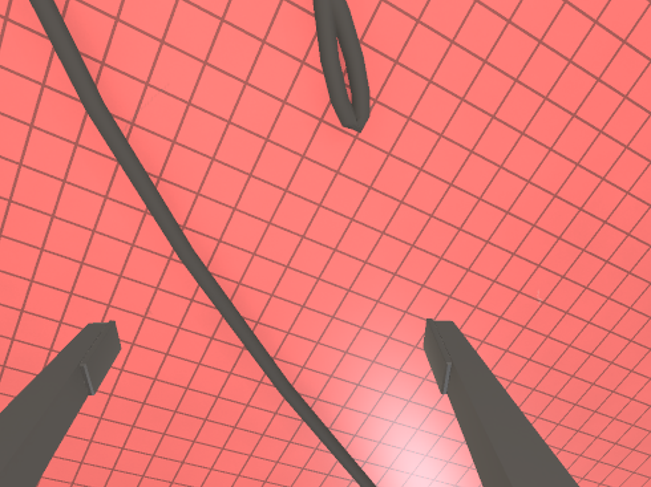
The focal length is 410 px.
How far should you strafe to line up with the spot at column 49, row 356? Spell it out.
left ten centimetres
How far should you strafe to line up with the spot at column 598, row 389? Spell it out.
right seventeen centimetres
How far forward of the tool tip is the spot at column 49, row 356, along the tool axis? Spell it out.
five centimetres
In the end effector's frame, what's the up/down move from the current aim to the spot at column 49, row 356? Spell it out.
down six centimetres
In the approach direction, what's the distance between the fingertips and the spot at column 598, row 389? Spell it out.
eight centimetres
Looking through the gripper camera, what's the vertical distance between the gripper's aim line and the spot at column 598, row 389? Spell it out.
down eleven centimetres
